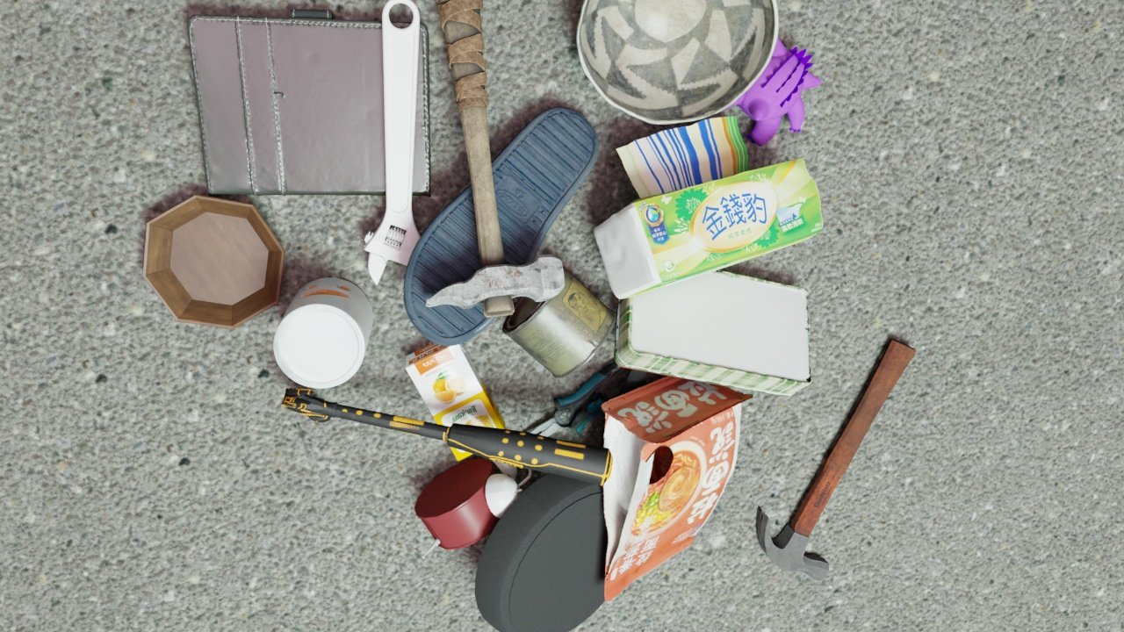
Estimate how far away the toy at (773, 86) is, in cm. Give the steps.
Endpoints: (810, 54), (751, 140)
True span: about 10.3 cm
Apparent span = sqrt((810 - 751)^2 + (140 - 54)^2) = 104 px
Focal length: about 810 px
Distance from the camera = focal length * true span / apparent span = 810 * 10.3 / 104 = 80.2 cm
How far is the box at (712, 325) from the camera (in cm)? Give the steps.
Endpoints: (618, 308), (809, 345)
True span: about 20.1 cm
Apparent span = sqrt((809 - 618)^2 + (345 - 308)^2) = 195 px
Distance from the camera = focal length * true span / apparent span = 810 * 20.1 / 195 = 83.5 cm
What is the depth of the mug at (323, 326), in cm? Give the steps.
Endpoints: (323, 277), (323, 389)
True span: about 10.6 cm
Apparent span = 389 - 277 = 112 px
Distance from the camera = focal length * true span / apparent span = 810 * 10.6 / 112 = 76.7 cm
